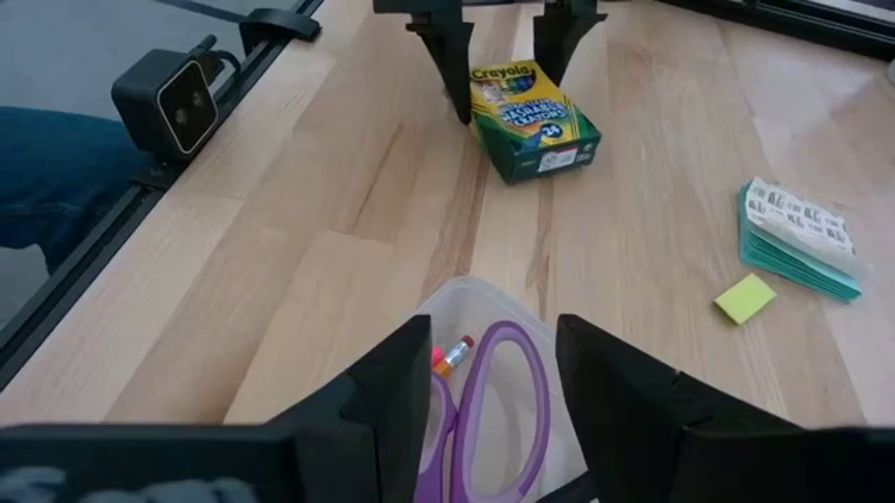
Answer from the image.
Operator: Which half of the frame is the better place to drop a tool that must not touch the yellow eraser, right or left?
Robot: left
Operator: If you reflected this image in a mirror held along its bottom edge, would the reflection show the yellow eraser to the left or right of the purple-handled scissors?
Robot: right
